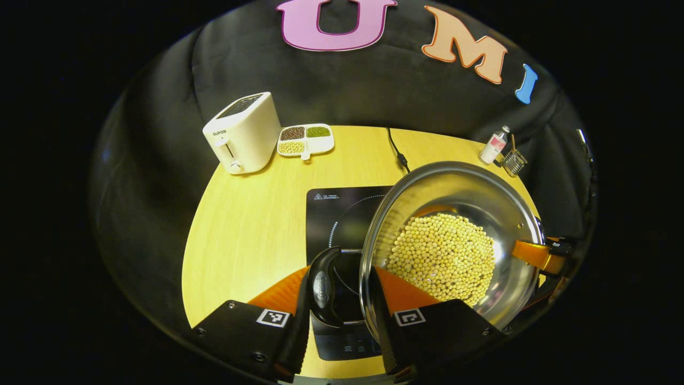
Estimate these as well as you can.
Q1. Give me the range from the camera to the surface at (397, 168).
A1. roughly 40 centimetres

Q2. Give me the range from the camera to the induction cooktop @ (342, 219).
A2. roughly 26 centimetres

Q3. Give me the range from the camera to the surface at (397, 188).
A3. roughly 15 centimetres

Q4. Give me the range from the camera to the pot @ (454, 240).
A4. roughly 18 centimetres

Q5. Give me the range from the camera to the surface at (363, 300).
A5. roughly 10 centimetres

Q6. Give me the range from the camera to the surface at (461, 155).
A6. roughly 47 centimetres

